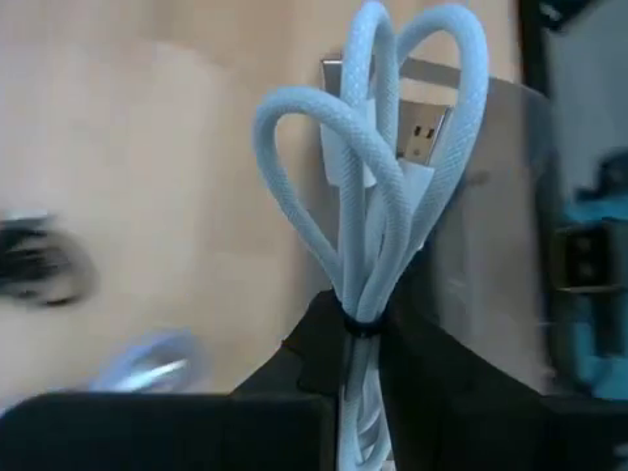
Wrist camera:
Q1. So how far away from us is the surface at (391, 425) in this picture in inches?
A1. 3.3 inches, roughly.

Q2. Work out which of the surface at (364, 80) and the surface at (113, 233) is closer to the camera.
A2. Closer: the surface at (364, 80)

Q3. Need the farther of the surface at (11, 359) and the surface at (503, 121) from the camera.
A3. The farther one is the surface at (503, 121).

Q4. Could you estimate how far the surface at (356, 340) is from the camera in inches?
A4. Roughly 3.5 inches from the viewpoint.

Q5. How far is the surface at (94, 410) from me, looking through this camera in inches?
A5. Depth: 1.4 inches.

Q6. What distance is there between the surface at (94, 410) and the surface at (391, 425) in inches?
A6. 2.5 inches or so.

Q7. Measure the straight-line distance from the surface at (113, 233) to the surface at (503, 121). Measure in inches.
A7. It's about 11.6 inches.

